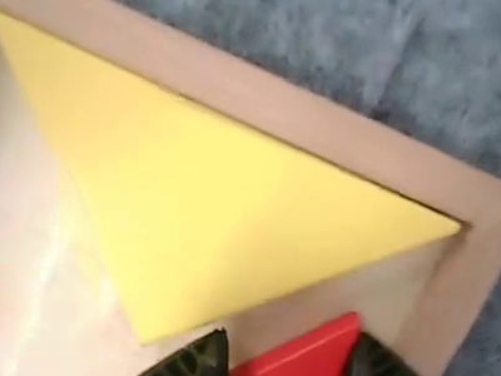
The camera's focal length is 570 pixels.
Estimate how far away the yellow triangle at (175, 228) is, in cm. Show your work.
Physical span ≈ 4.9 cm
Edge pixels: (131, 325), (225, 118)
Apparent span = sqrt((225 - 131)^2 + (325 - 118)^2) = 227 px
Distance from the camera = focal length * physical span / apparent span = 570 * 4.9 / 227 = 12.3 cm
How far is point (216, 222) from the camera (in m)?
0.12
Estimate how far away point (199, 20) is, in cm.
11.1
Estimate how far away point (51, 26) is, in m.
0.11
